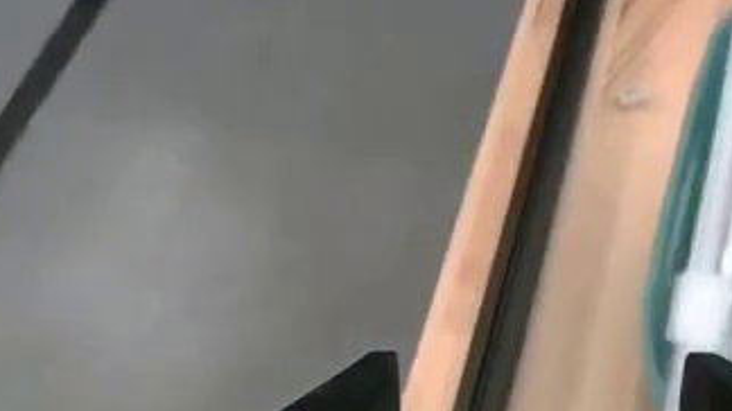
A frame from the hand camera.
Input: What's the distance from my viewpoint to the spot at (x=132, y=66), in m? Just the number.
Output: 1.53
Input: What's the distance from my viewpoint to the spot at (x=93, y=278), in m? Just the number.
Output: 1.31
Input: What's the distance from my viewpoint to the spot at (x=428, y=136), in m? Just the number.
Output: 1.31
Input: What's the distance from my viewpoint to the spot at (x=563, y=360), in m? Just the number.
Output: 0.31
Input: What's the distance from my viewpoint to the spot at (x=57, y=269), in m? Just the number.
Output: 1.33
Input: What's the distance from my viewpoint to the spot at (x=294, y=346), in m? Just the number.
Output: 1.17
